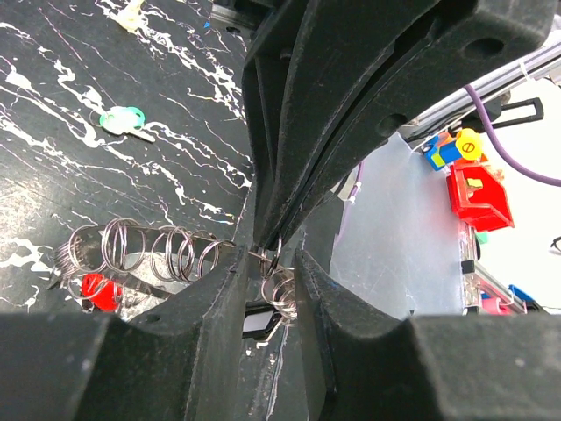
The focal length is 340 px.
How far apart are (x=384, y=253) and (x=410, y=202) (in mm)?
176

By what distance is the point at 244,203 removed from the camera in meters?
0.428

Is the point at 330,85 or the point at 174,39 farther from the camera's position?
the point at 174,39

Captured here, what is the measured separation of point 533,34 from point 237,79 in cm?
46.5

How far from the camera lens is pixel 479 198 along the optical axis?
89.1 centimetres

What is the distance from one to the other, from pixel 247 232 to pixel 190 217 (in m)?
0.075

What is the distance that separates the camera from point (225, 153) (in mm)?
435

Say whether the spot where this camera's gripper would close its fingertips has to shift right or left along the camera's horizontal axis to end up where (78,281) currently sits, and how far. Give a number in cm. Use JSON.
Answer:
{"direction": "left", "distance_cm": 16.4}

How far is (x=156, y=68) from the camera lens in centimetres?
41.0

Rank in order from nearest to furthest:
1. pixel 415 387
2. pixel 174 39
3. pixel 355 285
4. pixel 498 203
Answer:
pixel 415 387 < pixel 174 39 < pixel 355 285 < pixel 498 203

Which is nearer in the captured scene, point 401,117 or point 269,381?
point 401,117

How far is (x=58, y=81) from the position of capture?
1.088ft

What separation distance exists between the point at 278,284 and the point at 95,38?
37.1 cm

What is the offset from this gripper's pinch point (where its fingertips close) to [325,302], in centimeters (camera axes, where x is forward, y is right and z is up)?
(-6.4, 1.5, -0.4)

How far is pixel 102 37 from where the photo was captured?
1.240 feet

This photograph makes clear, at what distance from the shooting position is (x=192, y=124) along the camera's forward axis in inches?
16.45

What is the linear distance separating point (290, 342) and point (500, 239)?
2242 mm

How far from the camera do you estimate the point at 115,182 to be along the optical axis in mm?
335

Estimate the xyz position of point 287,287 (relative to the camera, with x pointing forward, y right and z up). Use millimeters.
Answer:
(153, 6, -33)

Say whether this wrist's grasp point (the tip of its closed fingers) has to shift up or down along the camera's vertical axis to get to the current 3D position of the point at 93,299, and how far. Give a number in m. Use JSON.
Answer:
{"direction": "down", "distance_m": 0.055}

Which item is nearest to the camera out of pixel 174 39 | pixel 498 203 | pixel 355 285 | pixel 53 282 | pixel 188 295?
pixel 188 295

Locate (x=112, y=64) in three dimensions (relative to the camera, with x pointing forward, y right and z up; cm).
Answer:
(37.5, -17.8, 16.4)

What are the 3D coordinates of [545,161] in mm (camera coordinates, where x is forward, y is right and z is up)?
(2065, 1654, 313)

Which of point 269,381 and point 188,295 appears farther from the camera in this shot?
point 269,381

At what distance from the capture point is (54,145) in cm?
31.1

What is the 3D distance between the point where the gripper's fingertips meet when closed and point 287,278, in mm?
14
